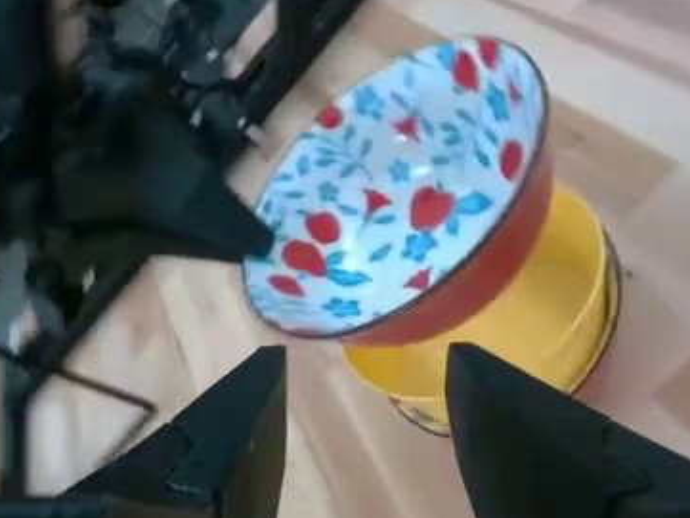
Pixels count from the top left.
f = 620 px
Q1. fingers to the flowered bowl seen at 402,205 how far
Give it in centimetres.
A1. The gap is 14.4 centimeters.

